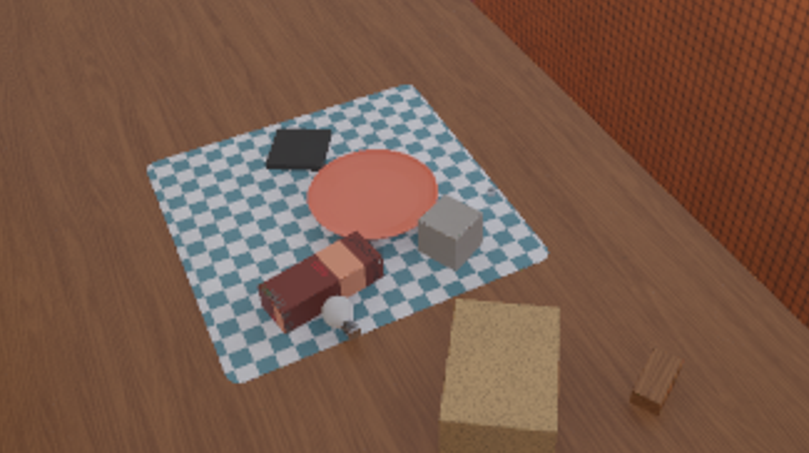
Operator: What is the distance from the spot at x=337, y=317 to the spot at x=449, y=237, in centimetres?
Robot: Roughly 13.0 centimetres
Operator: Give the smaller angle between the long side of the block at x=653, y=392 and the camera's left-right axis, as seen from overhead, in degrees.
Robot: Roughly 57°
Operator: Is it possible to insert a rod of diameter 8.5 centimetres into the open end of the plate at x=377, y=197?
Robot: Yes
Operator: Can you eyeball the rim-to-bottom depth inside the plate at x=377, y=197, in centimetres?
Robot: Roughly 1.0 centimetres
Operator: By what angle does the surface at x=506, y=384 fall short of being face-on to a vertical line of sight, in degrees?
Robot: Roughly 0°
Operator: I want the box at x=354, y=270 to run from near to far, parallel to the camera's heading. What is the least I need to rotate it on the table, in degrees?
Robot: Roughly 55°
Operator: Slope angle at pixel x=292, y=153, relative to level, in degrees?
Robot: Roughly 2°
